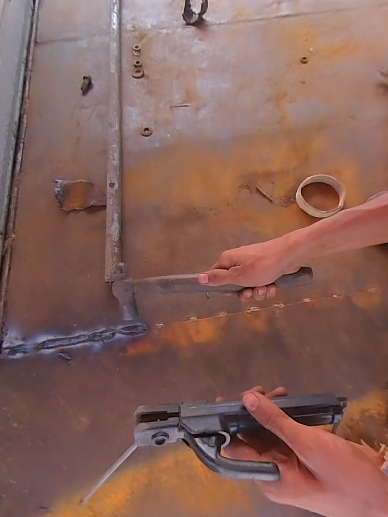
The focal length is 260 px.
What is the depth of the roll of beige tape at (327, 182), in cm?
51.1
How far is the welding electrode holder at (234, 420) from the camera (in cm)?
22.9
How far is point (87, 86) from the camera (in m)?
0.62
